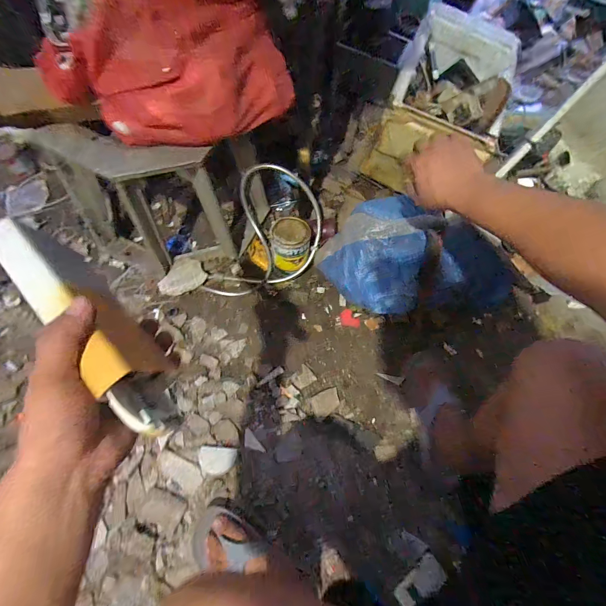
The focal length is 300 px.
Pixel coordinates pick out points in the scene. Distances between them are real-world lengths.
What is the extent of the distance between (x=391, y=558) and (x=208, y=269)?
796 mm

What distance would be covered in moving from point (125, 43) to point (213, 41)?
144 mm

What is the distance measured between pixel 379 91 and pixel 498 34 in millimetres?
362

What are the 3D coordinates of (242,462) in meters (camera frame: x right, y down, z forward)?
(-0.135, 0.354, 0.676)

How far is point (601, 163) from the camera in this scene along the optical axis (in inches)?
29.41

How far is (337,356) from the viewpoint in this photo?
0.79 meters

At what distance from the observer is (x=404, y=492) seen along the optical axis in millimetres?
667

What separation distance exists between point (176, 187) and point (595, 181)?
1.15 m

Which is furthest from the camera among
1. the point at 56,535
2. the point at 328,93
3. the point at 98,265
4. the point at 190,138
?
the point at 328,93

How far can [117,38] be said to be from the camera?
501mm

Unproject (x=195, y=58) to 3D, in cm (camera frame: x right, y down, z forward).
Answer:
(-18.1, -41.0, 50.9)

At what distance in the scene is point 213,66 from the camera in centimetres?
51.1

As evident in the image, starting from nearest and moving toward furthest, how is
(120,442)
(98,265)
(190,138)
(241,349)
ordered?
1. (120,442)
2. (190,138)
3. (241,349)
4. (98,265)

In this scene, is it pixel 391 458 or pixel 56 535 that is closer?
pixel 56 535

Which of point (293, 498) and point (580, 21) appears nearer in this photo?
point (293, 498)

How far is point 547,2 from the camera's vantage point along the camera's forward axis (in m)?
1.39

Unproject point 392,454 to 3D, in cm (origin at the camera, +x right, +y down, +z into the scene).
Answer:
(20.7, 35.0, 70.3)

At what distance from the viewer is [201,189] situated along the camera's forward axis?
683mm

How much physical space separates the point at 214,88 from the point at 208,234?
1.574 ft

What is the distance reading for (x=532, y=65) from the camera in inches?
51.16

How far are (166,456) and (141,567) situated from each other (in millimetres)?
194

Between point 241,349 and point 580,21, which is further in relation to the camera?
point 580,21

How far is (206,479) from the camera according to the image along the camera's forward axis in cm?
65.1
